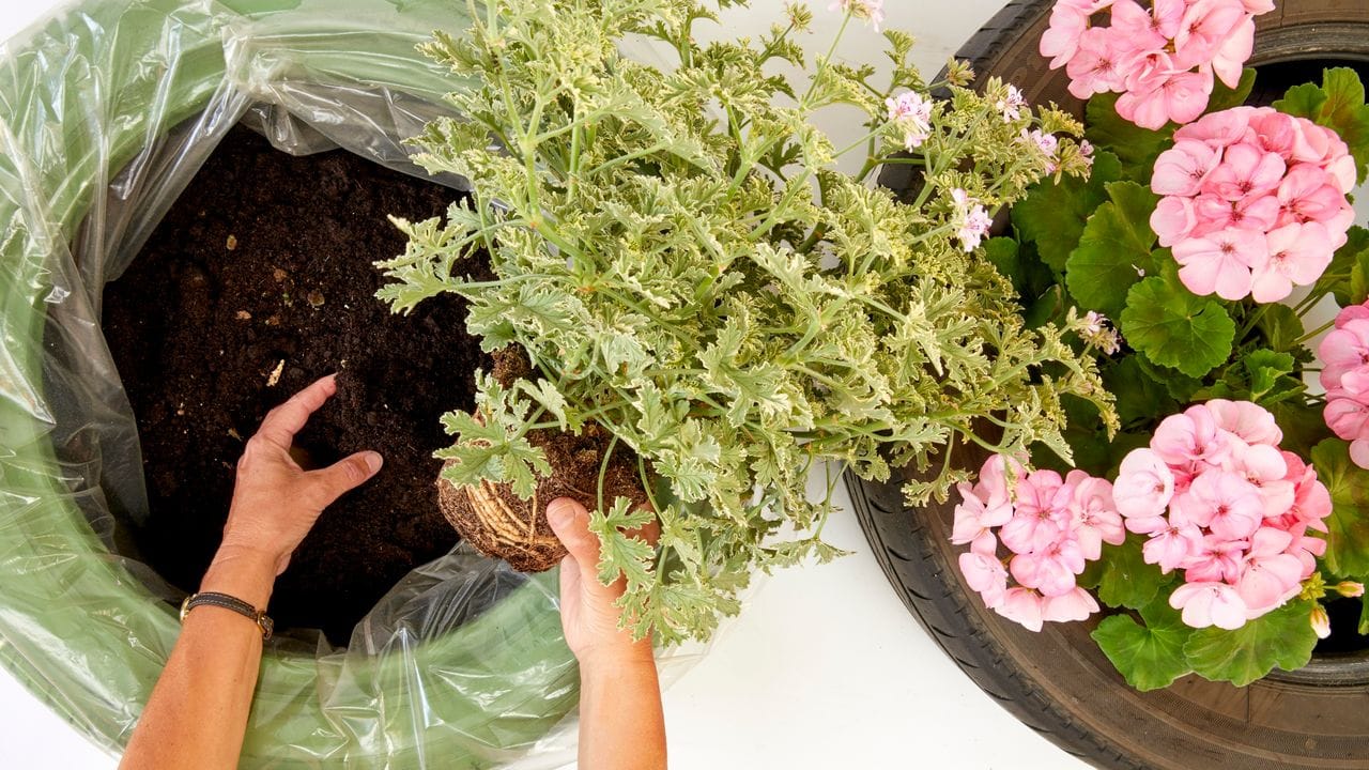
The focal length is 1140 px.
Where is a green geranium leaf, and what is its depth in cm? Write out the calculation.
Location: (1255, 646)
Edges: (1188, 663), (1314, 632)
Apparent size = sqrt((1314 - 1188)^2 + (663 - 632)^2) = 130 px
Real size ≈ 8.4 cm
Distance = focal length * real size / apparent size = 1140 * 8.4 / 130 = 73.7 cm
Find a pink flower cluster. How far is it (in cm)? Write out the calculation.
Location: (1226, 511)
Edges: (1182, 415), (1270, 610)
Apparent size = sqrt((1270 - 1182)^2 + (610 - 415)^2) = 214 px
Real size ≈ 12.3 cm
Distance = focal length * real size / apparent size = 1140 * 12.3 / 214 = 65.5 cm
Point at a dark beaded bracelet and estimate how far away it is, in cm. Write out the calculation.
Location: (229, 605)
Edges: (185, 598), (274, 622)
Apparent size = sqrt((274 - 185)^2 + (622 - 598)^2) = 92 px
Real size ≈ 6.6 cm
Distance = focal length * real size / apparent size = 1140 * 6.6 / 92 = 81.8 cm
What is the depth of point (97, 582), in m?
0.774
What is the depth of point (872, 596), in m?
1.062
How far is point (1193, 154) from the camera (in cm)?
66.9
